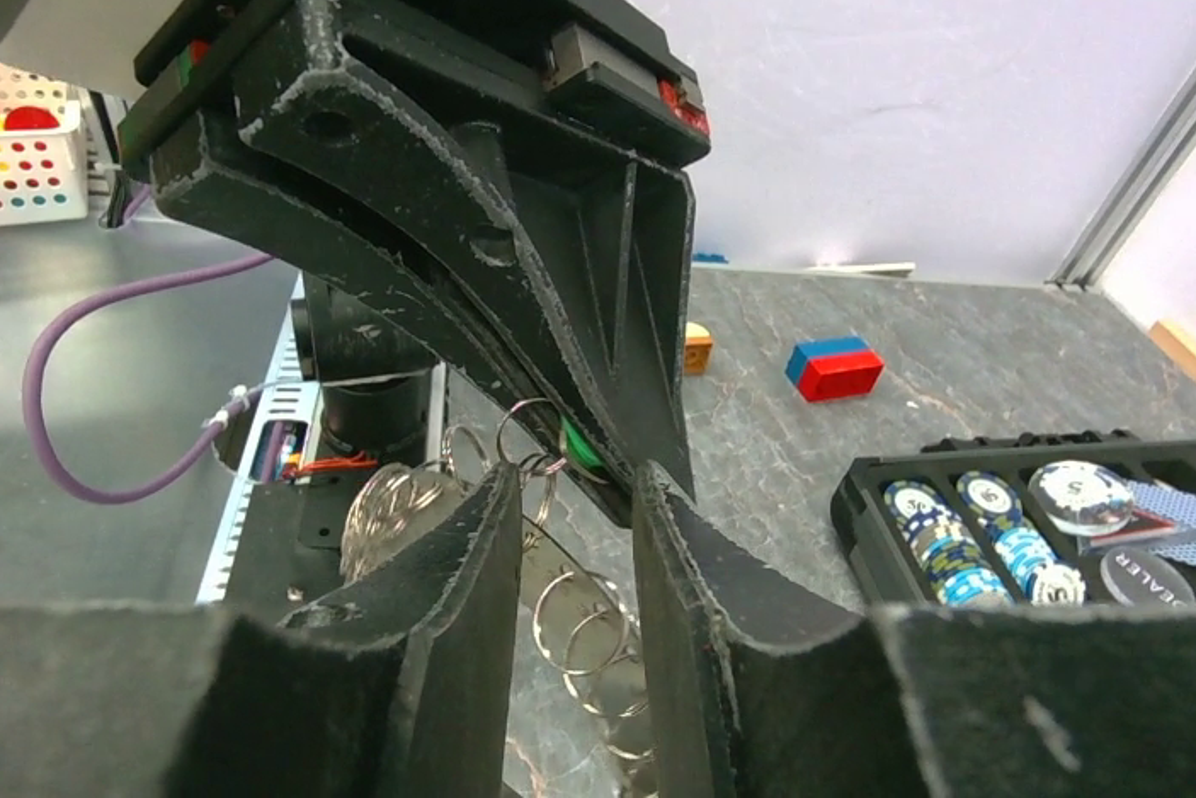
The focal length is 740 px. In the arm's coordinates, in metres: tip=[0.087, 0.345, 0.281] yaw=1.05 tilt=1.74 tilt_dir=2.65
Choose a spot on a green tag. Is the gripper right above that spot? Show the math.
Green tag: at (579, 443)
Where the gripper would land: below the image
Error right in the image ≈ 0.000 m
Error up in the image ≈ 0.008 m
Image right, in the arm's axes = (cos(yaw), sin(yaw)) = (cos(1.05), sin(1.05)) = (0.498, 0.867)
Image up, in the arm's axes = (-sin(yaw), cos(yaw)) = (-0.867, 0.498)
Move = error right × image right + error up × image up = 0.000 × (0.498, 0.867) + 0.008 × (-0.867, 0.498) = (-0.007, 0.004) m
New position = tip + move = (0.087, 0.345) + (-0.007, 0.004) = (0.080, 0.349) m
Distance to move = √((-0.007)² + 0.004²) = 0.008 m
Lined up (within 0.02 m)? 0.008 < 0.02, so yes
